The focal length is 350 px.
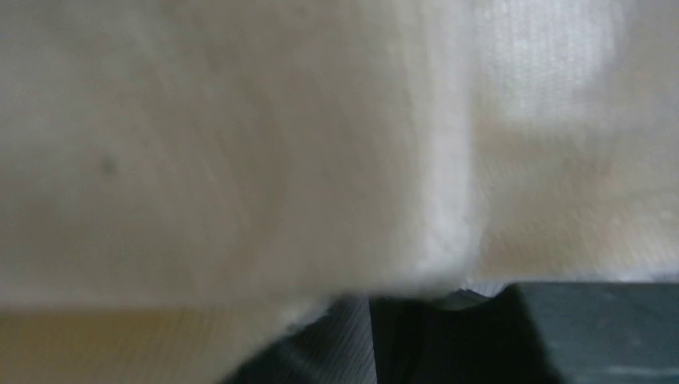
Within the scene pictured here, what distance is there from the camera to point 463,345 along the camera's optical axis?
0.050 metres

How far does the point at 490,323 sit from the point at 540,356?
10 millimetres

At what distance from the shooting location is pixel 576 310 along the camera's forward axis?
0.109 feet

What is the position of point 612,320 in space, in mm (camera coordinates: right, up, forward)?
(26, -12, 33)

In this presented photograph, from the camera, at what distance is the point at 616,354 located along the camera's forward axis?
0.031m

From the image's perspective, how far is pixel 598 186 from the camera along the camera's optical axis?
0.060 meters

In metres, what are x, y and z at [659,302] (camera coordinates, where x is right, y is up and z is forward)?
(0.032, -0.011, 0.034)

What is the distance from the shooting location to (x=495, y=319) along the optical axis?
0.138 ft

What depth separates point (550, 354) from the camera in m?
0.032

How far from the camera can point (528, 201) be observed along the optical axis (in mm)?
60

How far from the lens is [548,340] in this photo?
0.033m

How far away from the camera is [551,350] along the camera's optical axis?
3.2 centimetres

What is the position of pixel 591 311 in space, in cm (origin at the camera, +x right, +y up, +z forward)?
(2.5, -1.2, 3.3)
